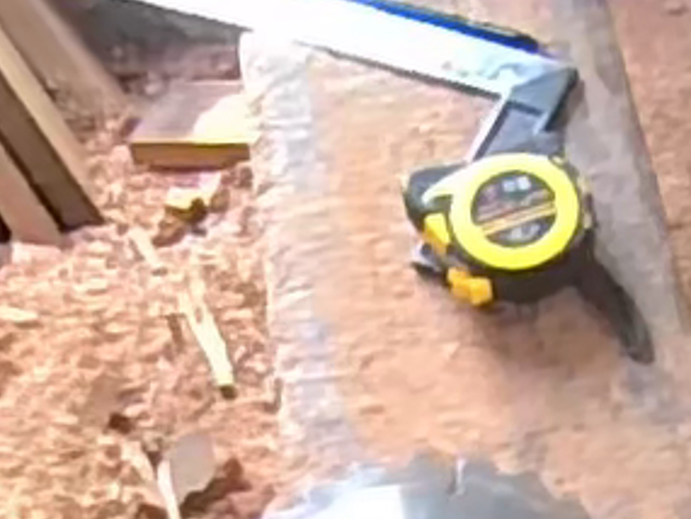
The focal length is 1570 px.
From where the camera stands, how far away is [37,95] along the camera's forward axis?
4.390 ft

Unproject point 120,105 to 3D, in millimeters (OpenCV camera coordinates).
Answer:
(-196, -135, 1411)

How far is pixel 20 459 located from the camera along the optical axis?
3.376 ft

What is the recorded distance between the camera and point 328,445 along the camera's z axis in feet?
2.17

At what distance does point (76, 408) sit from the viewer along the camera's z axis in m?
1.06

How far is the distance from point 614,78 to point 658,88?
2.481 feet

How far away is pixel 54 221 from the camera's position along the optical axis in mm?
1297

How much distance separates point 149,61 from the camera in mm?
1496

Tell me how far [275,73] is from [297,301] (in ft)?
0.46

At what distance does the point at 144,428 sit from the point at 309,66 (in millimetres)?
388

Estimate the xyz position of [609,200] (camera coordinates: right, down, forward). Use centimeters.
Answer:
(11.9, -2.7, 70.3)

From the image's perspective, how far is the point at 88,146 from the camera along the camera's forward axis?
137.5 centimetres

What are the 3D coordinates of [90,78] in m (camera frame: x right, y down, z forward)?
(-0.220, -0.157, 1.407)

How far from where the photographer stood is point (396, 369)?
0.67 metres

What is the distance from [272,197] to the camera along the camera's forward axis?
2.442ft
